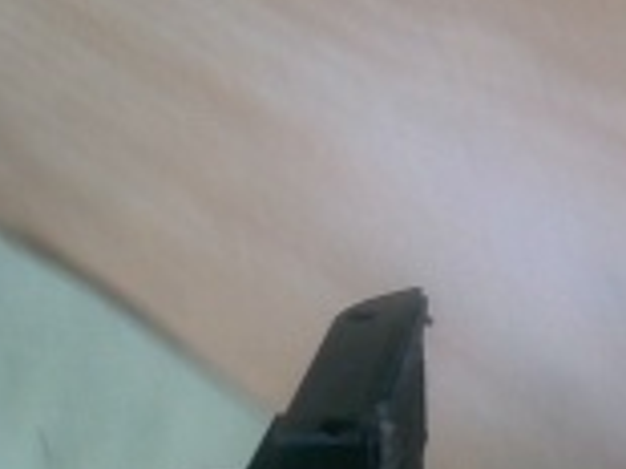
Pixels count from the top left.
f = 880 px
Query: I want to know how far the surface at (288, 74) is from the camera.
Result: about 9.0 in
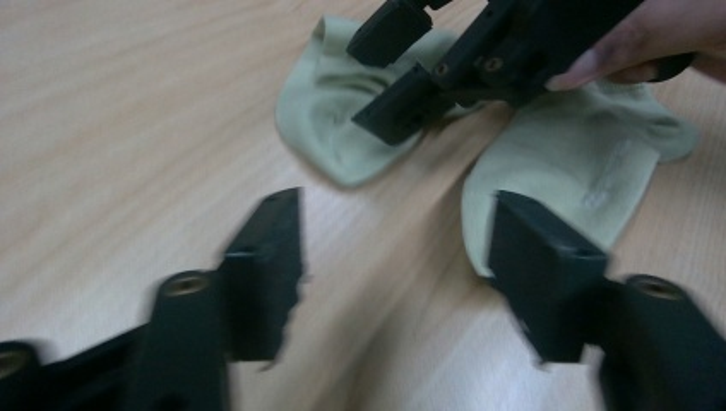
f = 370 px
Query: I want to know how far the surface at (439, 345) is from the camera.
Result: about 5.3 in
